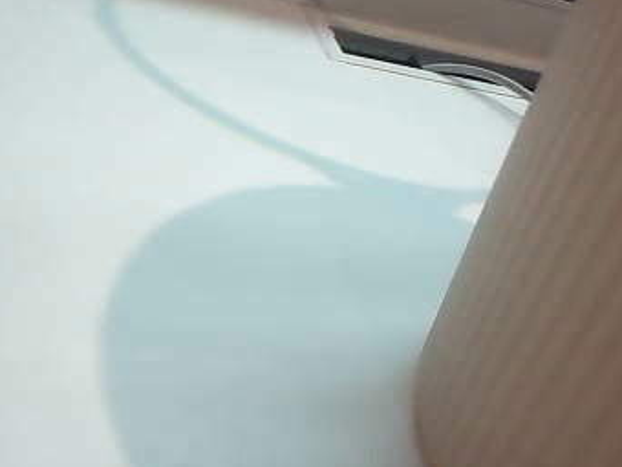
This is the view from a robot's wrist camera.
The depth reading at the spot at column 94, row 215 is 0.38 m.
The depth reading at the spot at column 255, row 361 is 0.33 m.
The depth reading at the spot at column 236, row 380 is 0.32 m.
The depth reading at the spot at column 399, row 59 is 0.67 m.
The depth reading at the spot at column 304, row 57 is 0.61 m.
